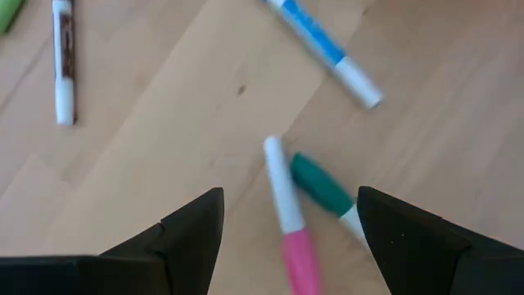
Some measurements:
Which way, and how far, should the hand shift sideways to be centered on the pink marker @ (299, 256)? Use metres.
right by 0.007
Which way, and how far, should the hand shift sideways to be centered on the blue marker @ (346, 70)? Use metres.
right by 0.033
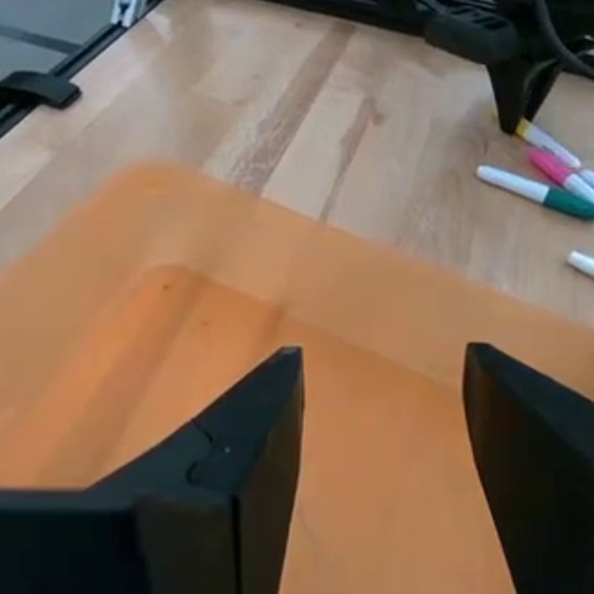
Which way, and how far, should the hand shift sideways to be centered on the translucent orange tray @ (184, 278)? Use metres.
left by 0.088
